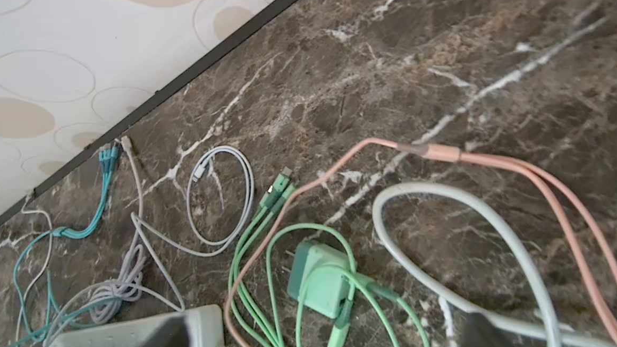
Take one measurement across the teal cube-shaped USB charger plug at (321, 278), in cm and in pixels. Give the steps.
Real size ≈ 4.7 cm
Edge pixels: (292, 265), (347, 290)
Size in the image = √((347 − 292)² + (290 − 265)²) = 60 px
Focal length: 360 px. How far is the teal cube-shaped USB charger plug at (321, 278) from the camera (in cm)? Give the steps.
Depth = focal length × real size / size in the image = 360 × 4.7 / 60 = 28.2 cm
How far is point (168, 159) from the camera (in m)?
0.436
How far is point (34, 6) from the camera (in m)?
0.357
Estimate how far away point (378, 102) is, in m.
0.298
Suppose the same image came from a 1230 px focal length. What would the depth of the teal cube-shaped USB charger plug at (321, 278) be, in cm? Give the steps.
Depth = focal length × real size / size in the image = 1230 × 4.7 / 60 = 96.3 cm
